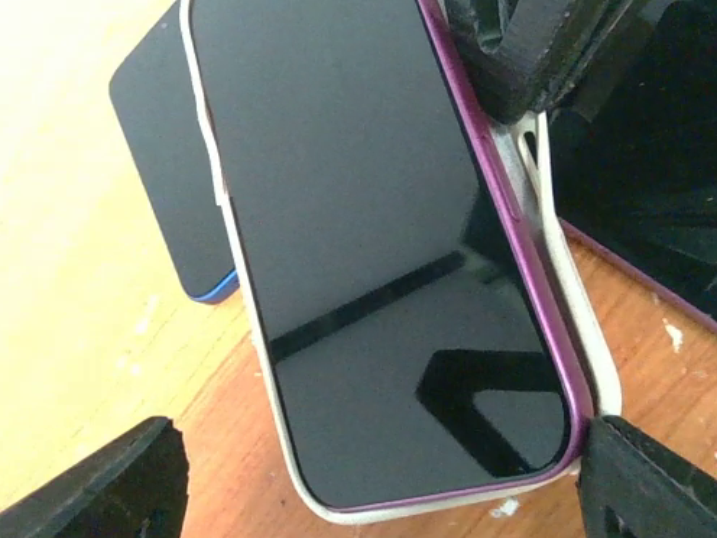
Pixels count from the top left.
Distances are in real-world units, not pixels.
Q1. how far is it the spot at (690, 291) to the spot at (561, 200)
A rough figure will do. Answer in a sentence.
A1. distance from the spot at (690, 291) to the spot at (561, 200) is roughly 4 cm

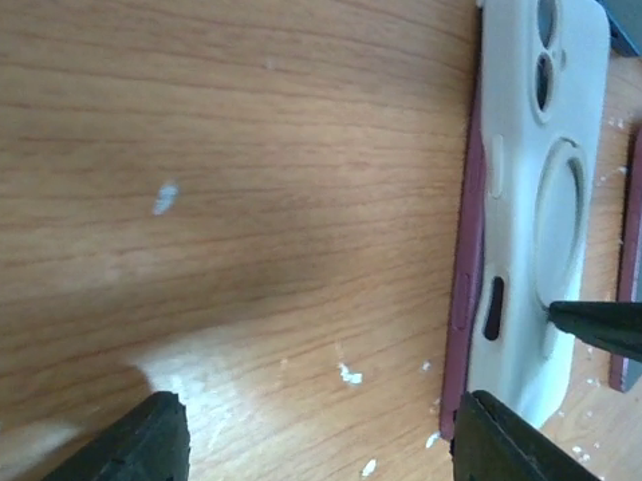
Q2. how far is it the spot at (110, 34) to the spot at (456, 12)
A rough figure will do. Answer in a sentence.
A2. distance from the spot at (110, 34) to the spot at (456, 12) is roughly 10 cm

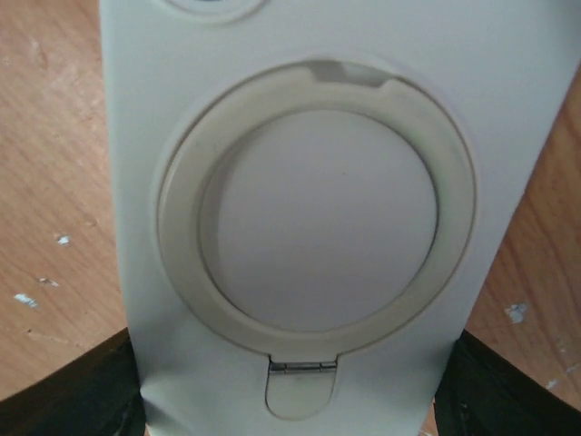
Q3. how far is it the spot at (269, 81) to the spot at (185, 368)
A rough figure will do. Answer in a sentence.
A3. distance from the spot at (269, 81) to the spot at (185, 368) is roughly 6 cm

